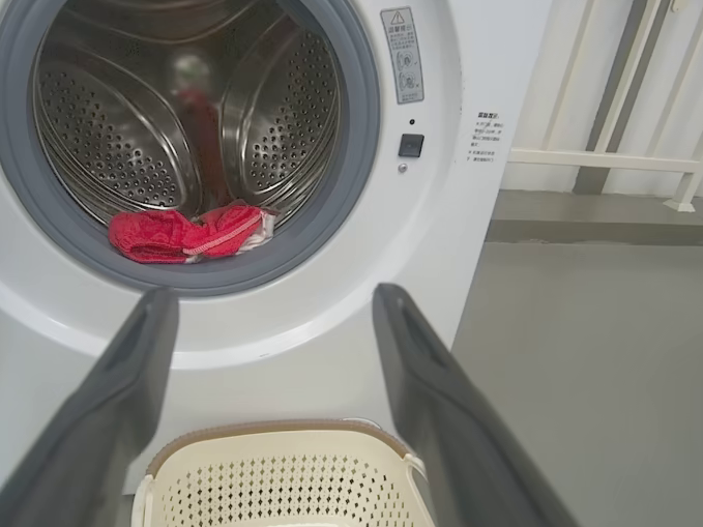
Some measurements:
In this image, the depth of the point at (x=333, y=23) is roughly 0.397 m.
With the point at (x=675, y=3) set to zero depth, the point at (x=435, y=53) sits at -0.962 m.
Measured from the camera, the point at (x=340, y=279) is 0.529 m away.
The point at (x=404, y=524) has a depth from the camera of 0.565 m.
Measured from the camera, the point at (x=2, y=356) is 0.444 m away.
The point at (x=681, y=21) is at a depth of 1.446 m.
